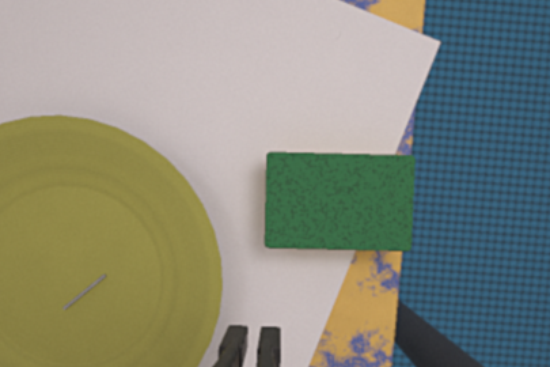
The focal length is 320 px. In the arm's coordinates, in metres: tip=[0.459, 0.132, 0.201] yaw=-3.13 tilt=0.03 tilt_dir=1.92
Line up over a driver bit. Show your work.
Driver bit: pixel (84, 291)
Where the gripper would land: (263, 280)
Offset right in the picture: about -0.143 m
Offset up in the picture: about -0.012 m
Picture right, in the arm's axes = (cos(yaw), sin(yaw)) = (cos(-3.13), sin(-3.13)) = (-1.000, -0.012)
Picture up, in the arm's axes = (-sin(yaw), cos(yaw)) = (0.012, -1.000)
Move = offset right * picture right + offset up * picture up = -0.143 * (-1.000, -0.012) + (-0.012) * (0.012, -1.000) = (0.143, 0.014) m
Goal = tip + move = (0.459, 0.132) + (0.143, 0.014) = (0.602, 0.146) m
Length of the move = sqrt(0.143^2 + 0.014^2) = 0.144 m
Lined up to begin with (within 0.02 m)? 0.144 >= 0.02, so no
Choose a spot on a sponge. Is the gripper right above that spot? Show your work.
Sponge: pixel (338, 201)
Where the gripper would land: (263, 280)
Offset right in the picture: about 0.053 m
Offset up in the picture: about 0.066 m
Picture right, in the arm's axes = (cos(yaw), sin(yaw)) = (cos(-3.13), sin(-3.13)) = (-1.000, -0.012)
Picture up, in the arm's axes = (-sin(yaw), cos(yaw)) = (0.012, -1.000)
Move = offset right * picture right + offset up * picture up = 0.053 * (-1.000, -0.012) + 0.066 * (0.012, -1.000) = (-0.052, -0.067) m
Goal = tip + move = (0.459, 0.132) + (-0.052, -0.067) = (0.407, 0.065) m
Length of the move = sqrt((-0.052)^2 + (-0.067)^2) = 0.085 m
Lined up (within 0.02 m)? 0.085 >= 0.02, so no
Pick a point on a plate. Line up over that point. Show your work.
Plate: pixel (49, 245)
Where the gripper would land: (263, 280)
Offset right in the picture: about -0.174 m
Offset up in the picture: about 0.024 m
Picture right, in the arm's axes = (cos(yaw), sin(yaw)) = (cos(-3.13), sin(-3.13)) = (-1.000, -0.012)
Picture up, in the arm's axes = (-sin(yaw), cos(yaw)) = (0.012, -1.000)
Move = offset right * picture right + offset up * picture up = -0.174 * (-1.000, -0.012) + 0.024 * (0.012, -1.000) = (0.174, -0.022) m
Goal = tip + move = (0.459, 0.132) + (0.174, -0.022) = (0.633, 0.110) m
Length of the move = sqrt(0.174^2 + (-0.022)^2) = 0.175 m
Lined up to begin with (within 0.02 m)? 0.175 >= 0.02, so no
